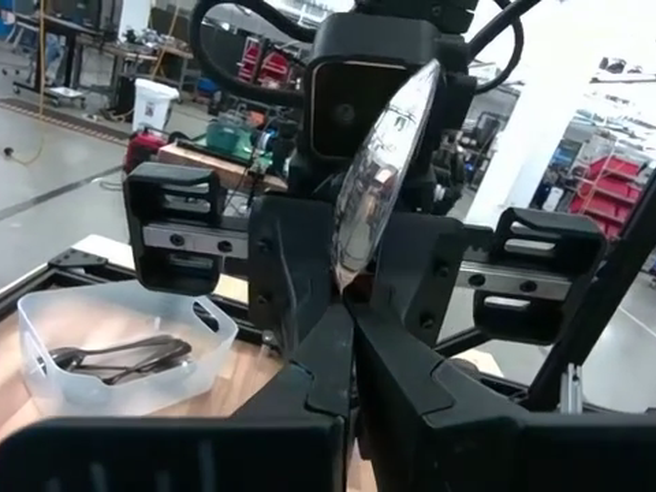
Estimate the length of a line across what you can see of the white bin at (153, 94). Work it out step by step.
True size ≈ 37.1 cm
Edge pixels: (135, 104), (170, 107)
Size in the image = √((170 - 135)² + (107 - 104)²) = 35 px
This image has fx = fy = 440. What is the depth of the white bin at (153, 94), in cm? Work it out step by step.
Distance = focal length · true size / size in the image = 440 · 37.1 / 35 = 466.4 cm
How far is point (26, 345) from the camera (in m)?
0.42
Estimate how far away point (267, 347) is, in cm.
62.9
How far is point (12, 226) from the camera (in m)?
2.46
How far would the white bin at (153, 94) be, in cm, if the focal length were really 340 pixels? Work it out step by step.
Distance = focal length · true size / size in the image = 340 · 37.1 / 35 = 360.4 cm
